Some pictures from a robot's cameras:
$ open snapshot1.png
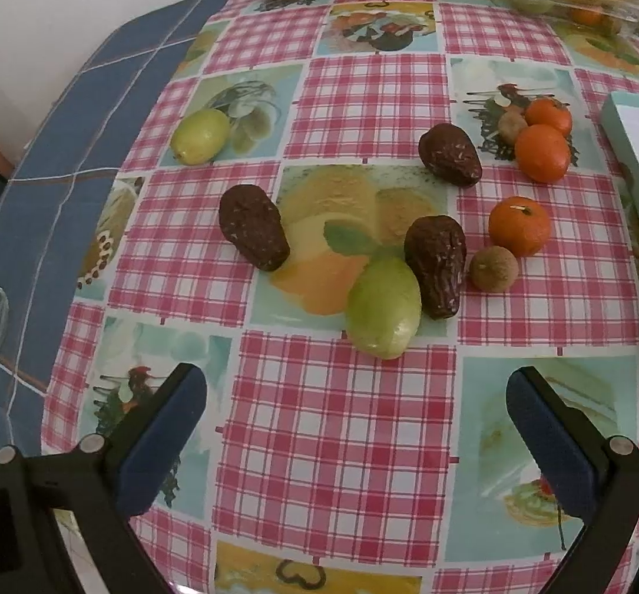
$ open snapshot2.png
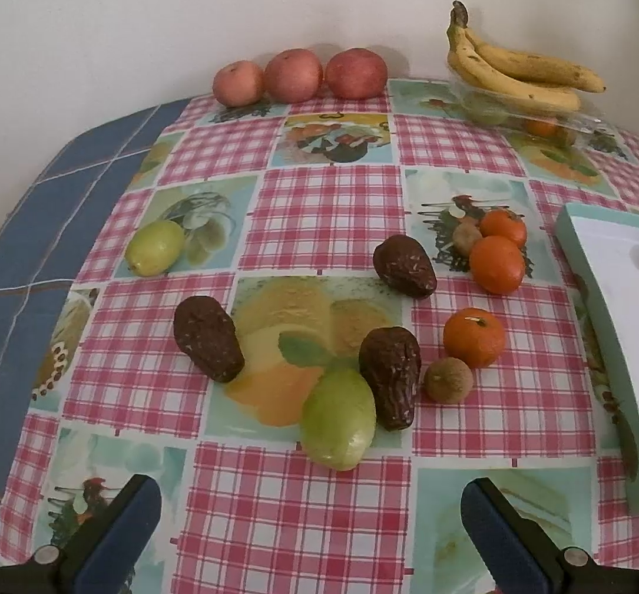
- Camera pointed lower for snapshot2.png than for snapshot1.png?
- no
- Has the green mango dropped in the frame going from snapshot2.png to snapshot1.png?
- no
